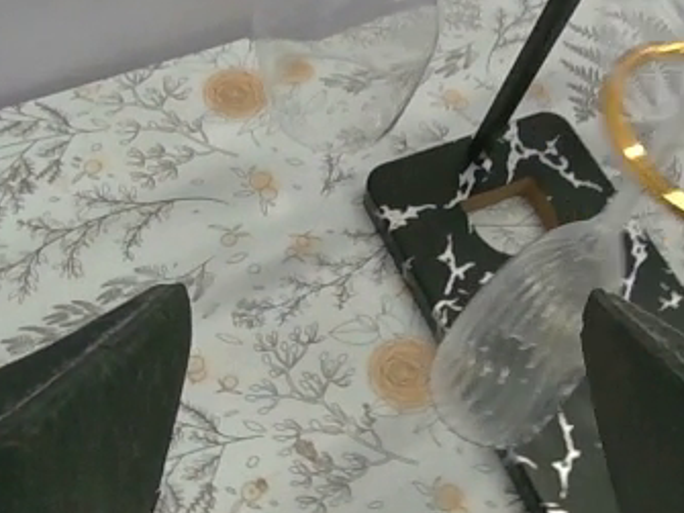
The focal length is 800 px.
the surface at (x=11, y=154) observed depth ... 45.9 centimetres.
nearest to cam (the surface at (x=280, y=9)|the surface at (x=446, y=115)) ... The surface at (x=280, y=9).
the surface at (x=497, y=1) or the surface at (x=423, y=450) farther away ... The surface at (x=497, y=1).
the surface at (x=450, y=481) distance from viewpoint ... 39.6 centimetres.
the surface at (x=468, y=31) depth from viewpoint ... 54.0 centimetres.
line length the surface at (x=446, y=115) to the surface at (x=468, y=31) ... 7.8 centimetres.
